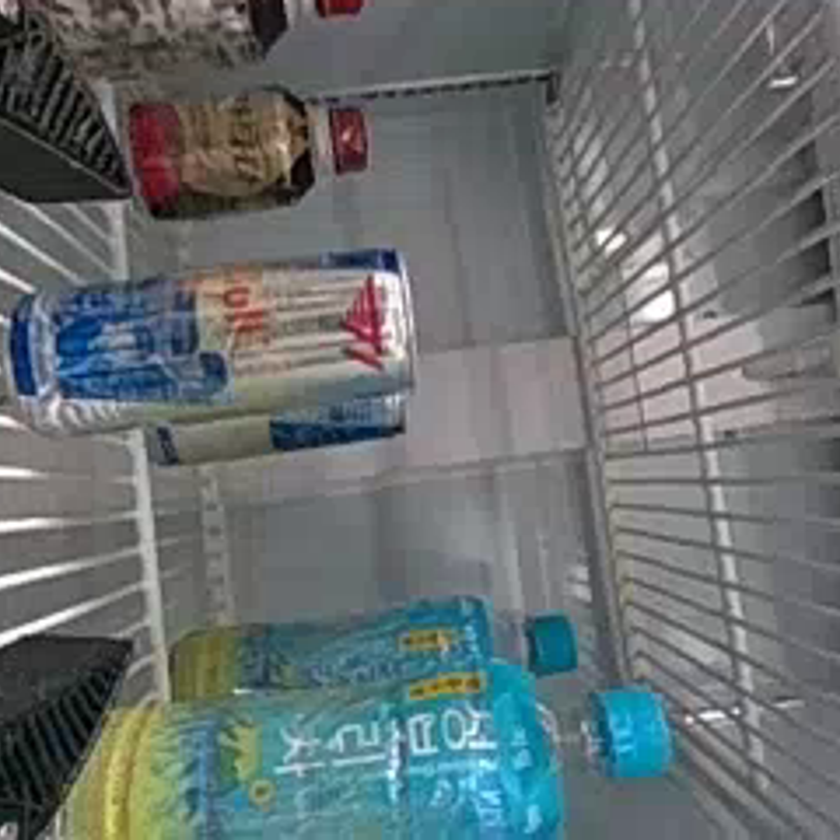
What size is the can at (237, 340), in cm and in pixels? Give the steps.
Real size ~ 13.1 cm
Edge pixels: (9, 367), (412, 321)
Size in pixels = sqrt((412 - 9)**2 + (367 - 321)**2) = 406 px
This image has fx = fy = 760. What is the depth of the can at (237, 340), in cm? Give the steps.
Distance from the camera = focal length * real size / size in pixels = 760 * 13.1 / 406 = 24.5 cm
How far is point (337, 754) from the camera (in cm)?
24.8
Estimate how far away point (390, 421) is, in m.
0.39
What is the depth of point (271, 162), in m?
0.41
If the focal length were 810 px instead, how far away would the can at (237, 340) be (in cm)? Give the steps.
Distance from the camera = focal length * real size / size in pixels = 810 * 13.1 / 406 = 26.1 cm
